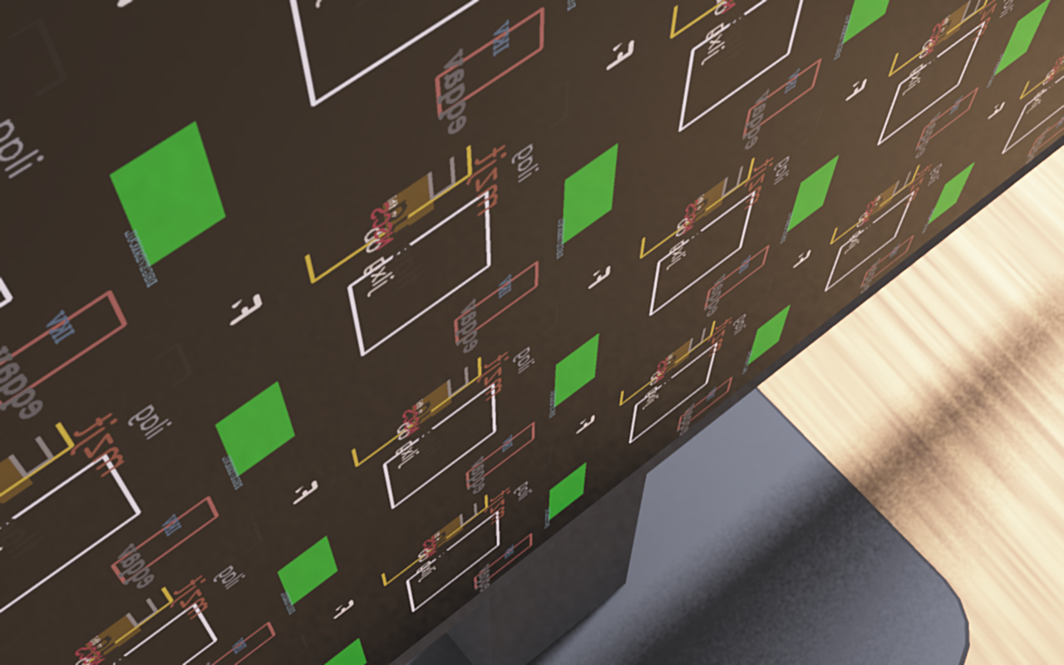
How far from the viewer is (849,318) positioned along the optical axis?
56.8 centimetres

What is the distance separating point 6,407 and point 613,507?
27.0cm

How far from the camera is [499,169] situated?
21.4 centimetres

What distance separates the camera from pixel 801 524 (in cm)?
52.1

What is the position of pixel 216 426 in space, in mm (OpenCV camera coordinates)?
(-43, 13, 213)

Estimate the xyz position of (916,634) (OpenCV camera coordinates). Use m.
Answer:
(0.123, 0.097, 0.504)

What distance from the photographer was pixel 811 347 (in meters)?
0.562

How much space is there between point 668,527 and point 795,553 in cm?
4.2

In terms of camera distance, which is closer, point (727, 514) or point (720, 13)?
point (720, 13)

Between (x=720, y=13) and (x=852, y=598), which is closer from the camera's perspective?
(x=720, y=13)

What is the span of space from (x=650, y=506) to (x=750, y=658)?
5.9 cm

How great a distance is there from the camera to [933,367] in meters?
0.559

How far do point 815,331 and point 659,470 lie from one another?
0.470 feet

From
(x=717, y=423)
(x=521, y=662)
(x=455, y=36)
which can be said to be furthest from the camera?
(x=717, y=423)

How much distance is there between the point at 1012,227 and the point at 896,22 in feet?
1.088

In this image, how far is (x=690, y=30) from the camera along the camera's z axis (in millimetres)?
222

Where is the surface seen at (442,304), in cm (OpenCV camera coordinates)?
(-1.3, -0.4, 23.3)

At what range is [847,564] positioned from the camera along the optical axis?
515 mm

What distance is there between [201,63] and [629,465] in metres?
0.230

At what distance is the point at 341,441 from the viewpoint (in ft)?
0.804

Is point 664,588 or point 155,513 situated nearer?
point 155,513

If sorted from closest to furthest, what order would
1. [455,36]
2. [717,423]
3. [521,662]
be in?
[455,36], [521,662], [717,423]

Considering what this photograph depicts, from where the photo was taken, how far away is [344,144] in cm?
18.3
